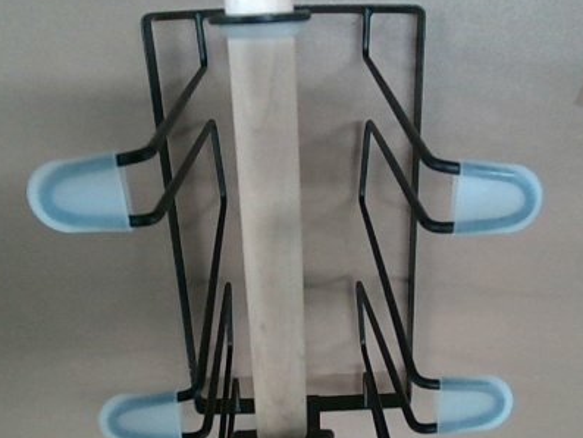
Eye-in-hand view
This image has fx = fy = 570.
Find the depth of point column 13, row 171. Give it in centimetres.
30.6 cm
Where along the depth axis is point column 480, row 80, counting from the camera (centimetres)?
28.4 cm
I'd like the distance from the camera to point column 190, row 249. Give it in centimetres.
31.6 cm
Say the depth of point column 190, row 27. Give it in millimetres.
279 mm
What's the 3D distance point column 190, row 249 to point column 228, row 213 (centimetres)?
3.0 cm
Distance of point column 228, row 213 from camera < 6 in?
No
